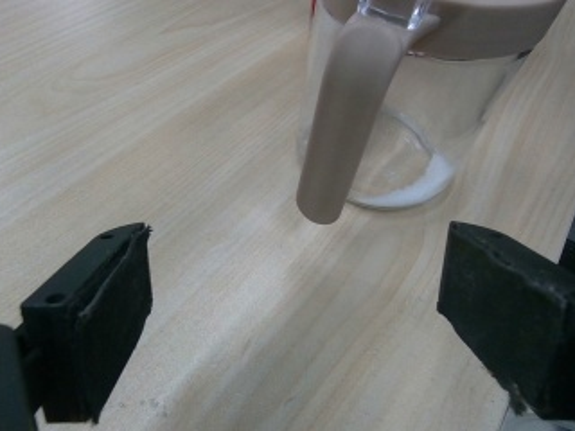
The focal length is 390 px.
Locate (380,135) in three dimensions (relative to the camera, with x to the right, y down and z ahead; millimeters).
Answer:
(35, -30, 151)

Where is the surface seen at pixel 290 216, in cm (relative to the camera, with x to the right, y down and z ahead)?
(0.1, 0.0, 17.6)

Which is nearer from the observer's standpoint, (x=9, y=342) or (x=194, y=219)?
(x=9, y=342)

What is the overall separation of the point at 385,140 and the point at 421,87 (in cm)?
2.4

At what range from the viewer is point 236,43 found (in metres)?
0.260

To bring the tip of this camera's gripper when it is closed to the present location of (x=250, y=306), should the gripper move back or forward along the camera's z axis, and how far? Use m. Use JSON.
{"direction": "forward", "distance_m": 0.035}

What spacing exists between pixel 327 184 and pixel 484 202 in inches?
4.03

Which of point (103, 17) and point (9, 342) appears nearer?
point (9, 342)

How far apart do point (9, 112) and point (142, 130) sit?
0.072 metres

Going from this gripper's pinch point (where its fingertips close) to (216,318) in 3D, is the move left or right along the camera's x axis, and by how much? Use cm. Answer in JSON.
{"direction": "left", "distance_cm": 3.0}

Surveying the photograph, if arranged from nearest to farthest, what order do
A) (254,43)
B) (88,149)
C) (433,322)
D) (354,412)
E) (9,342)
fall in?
(9,342), (354,412), (433,322), (88,149), (254,43)

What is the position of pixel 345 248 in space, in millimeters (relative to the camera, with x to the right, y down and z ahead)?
(25, 14, 169)

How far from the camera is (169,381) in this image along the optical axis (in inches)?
5.07

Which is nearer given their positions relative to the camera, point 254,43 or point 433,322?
point 433,322

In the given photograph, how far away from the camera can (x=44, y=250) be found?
0.152 metres

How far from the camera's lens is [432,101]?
140mm

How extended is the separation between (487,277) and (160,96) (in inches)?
7.78

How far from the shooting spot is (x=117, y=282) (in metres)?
0.076

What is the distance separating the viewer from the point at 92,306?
2.60 inches

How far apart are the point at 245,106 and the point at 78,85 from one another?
0.097 meters

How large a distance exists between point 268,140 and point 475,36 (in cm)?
11.1

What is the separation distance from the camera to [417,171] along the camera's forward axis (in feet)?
0.551

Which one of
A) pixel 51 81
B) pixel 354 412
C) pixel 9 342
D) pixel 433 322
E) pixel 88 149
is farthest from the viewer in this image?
pixel 51 81

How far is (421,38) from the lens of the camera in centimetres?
11.5

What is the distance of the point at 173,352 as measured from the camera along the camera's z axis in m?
0.134

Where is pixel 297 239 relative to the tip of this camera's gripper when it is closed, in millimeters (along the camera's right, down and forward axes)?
(1, 3, 55)

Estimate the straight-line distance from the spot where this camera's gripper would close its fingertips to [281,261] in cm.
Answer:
5.0
